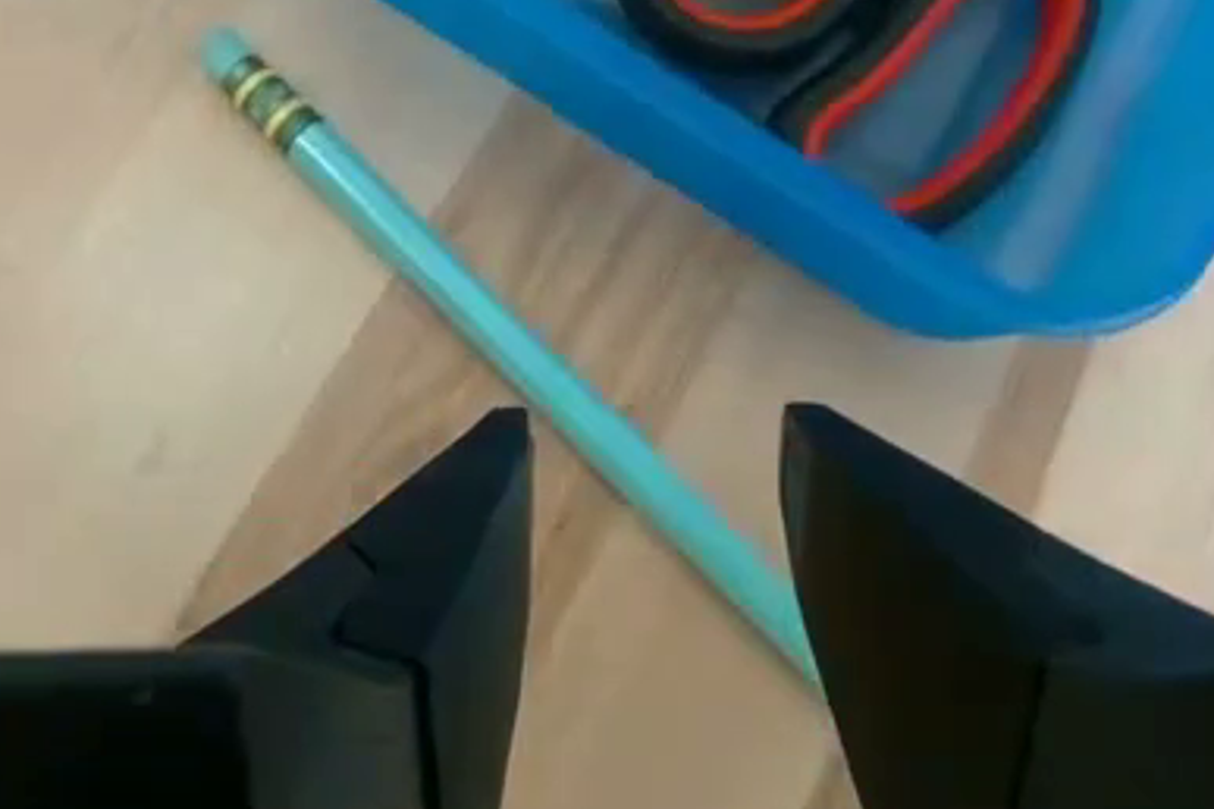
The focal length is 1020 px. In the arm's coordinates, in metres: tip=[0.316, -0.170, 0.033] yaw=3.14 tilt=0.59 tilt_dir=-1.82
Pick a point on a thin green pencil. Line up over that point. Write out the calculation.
Thin green pencil: pixel (487, 343)
Where the gripper would land: (581, 470)
Offset right in the image: about -0.014 m
Offset up in the image: about 0.019 m
Image right, in the arm's axes = (cos(yaw), sin(yaw)) = (cos(3.14), sin(3.14)) = (-1.000, 0.002)
Image up, in the arm's axes = (-sin(yaw), cos(yaw)) = (-0.002, -1.000)
Move = offset right * image right + offset up * image up = -0.014 * (-1.000, 0.002) + 0.019 * (-0.002, -1.000) = (0.014, -0.019) m
New position = tip + move = (0.316, -0.170) + (0.014, -0.019) = (0.330, -0.189) m
Length of the move = sqrt(0.014^2 + (-0.019)^2) = 0.024 m
Already lined up (within 0.02 m)? 0.024 >= 0.02, so no
